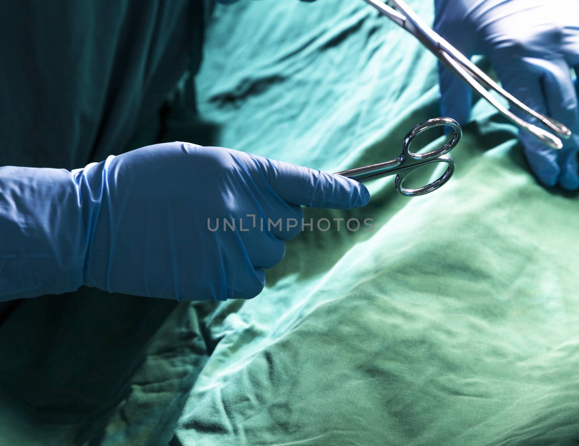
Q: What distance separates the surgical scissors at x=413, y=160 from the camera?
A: Close to 514 millimeters.
